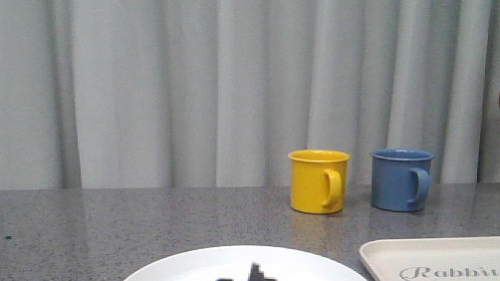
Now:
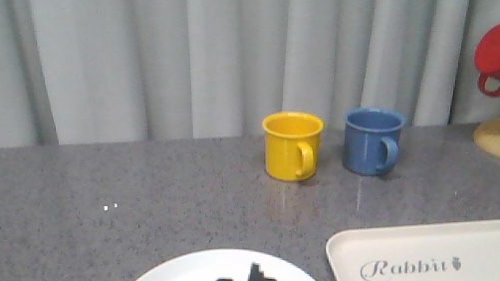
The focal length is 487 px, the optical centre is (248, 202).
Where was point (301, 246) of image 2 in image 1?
[332, 256]
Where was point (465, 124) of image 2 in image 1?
[495, 182]
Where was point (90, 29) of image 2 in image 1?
[125, 75]
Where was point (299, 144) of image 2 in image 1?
[325, 171]
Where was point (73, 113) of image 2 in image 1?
[100, 155]
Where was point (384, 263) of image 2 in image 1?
[427, 269]
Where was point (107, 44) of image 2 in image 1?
[140, 89]
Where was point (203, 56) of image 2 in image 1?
[231, 104]
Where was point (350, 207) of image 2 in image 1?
[382, 232]
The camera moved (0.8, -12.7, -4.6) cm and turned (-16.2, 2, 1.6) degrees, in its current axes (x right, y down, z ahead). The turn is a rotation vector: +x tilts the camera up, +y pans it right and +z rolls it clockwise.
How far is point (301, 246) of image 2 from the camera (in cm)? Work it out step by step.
Same point in image 1: (332, 256)
Lens distortion: small
Without the rotation = (332, 256) rotated by (16.2, -2, -1.6) degrees = (315, 115)
Disparity in y = 115 - 246 = -131 px
Pixels from centre = 115 - 202 = -87 px
Depth = (focal length · move down - pixels from centre · move ahead) / disparity = (487 · (-12.7) - (-87) · (-4.6)) / (-131) = (-6184.9 - 400.2) / (-131) = -6585.1 / (-131) = 50.3 cm
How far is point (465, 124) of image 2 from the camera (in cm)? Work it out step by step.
Same point in image 1: (495, 182)
Lens distortion: small
Without the rotation = (495, 182) rotated by (16.2, -2, -1.6) degrees = (484, 33)
Disparity in y = 33 - 124 = -91 px
Pixels from centre = 33 - 202 = -169 px
Depth = (focal length · move down - pixels from centre · move ahead) / disparity = (487 · (-12.7) - (-169) · (-4.6)) / (-91) = (-6184.9 - 777.4) / (-91) = -6962.3 / (-91) = 76.5 cm
